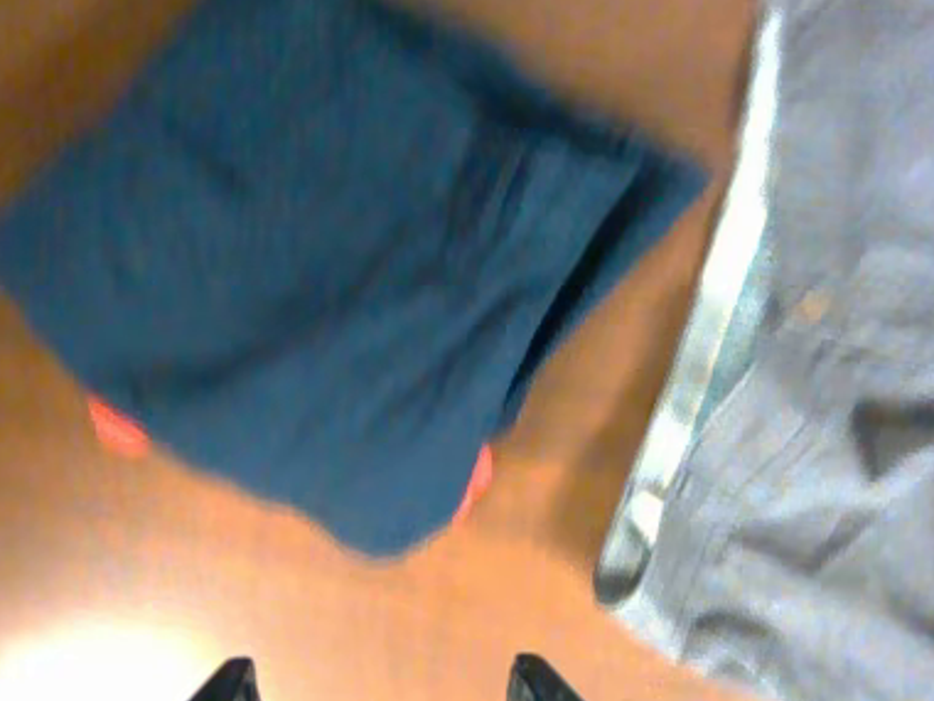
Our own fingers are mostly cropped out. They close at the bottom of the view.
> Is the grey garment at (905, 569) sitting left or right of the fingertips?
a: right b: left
a
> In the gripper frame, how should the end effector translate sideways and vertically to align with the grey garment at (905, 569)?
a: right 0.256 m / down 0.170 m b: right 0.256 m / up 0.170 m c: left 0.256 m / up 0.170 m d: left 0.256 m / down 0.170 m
a
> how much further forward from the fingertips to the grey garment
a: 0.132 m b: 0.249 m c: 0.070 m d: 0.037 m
b
